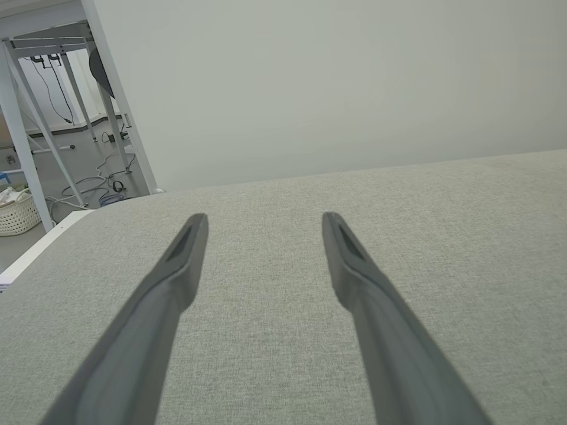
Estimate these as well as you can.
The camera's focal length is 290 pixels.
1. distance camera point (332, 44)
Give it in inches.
About 23.2 inches.
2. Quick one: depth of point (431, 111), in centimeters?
About 66.1 centimeters.
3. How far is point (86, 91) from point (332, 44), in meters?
About 2.613 meters.
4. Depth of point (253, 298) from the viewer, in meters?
About 0.272 meters.
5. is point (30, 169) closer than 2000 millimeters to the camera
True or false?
True.
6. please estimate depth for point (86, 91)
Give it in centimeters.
About 230.7 centimeters.
